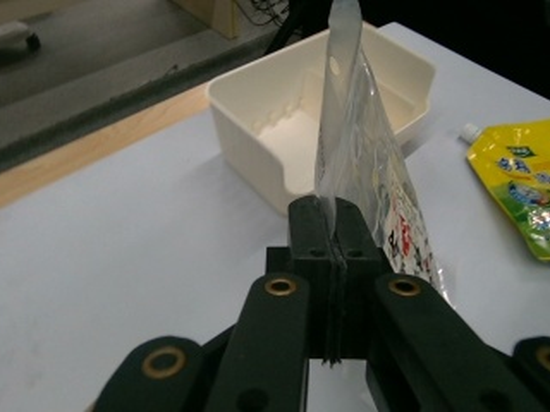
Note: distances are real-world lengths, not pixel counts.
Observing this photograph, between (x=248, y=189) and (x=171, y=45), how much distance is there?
149.0 cm

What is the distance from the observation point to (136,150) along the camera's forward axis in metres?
0.430

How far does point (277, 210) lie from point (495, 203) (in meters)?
0.243

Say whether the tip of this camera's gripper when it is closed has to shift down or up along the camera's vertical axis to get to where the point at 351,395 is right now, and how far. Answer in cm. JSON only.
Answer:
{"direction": "down", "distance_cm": 13.9}

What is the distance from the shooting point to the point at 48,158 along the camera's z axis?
17.47 inches

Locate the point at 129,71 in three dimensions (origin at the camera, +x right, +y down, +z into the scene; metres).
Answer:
(-0.590, -0.549, 1.524)

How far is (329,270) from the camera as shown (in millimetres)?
81

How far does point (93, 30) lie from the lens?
5.574 ft

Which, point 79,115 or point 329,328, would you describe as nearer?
point 329,328

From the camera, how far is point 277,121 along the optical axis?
0.462 meters

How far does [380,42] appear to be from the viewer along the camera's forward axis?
438 millimetres

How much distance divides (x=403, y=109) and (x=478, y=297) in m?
0.239

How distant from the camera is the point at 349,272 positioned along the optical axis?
3.11 inches

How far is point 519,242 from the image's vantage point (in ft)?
1.229

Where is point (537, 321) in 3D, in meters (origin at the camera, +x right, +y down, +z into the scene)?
(0.234, 0.104, 0.325)

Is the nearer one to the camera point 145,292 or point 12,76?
point 145,292

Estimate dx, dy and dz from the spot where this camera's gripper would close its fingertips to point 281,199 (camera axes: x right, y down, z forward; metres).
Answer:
(-0.006, -0.013, 0.246)

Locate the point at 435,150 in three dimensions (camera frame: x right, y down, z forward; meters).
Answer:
(0.197, -0.068, 0.453)

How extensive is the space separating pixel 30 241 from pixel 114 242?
0.257ft

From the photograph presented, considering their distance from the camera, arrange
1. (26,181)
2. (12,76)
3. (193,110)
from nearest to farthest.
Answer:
(26,181) < (193,110) < (12,76)

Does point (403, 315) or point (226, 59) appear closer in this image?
point (403, 315)

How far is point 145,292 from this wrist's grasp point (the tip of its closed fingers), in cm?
25.9

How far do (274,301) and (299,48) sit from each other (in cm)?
39.9

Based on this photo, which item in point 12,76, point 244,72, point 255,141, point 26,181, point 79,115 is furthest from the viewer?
point 12,76

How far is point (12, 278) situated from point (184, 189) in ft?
0.565

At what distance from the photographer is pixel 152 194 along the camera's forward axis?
0.393m

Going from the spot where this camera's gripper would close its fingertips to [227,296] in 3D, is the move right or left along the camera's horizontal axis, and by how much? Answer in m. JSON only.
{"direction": "left", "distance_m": 0.053}
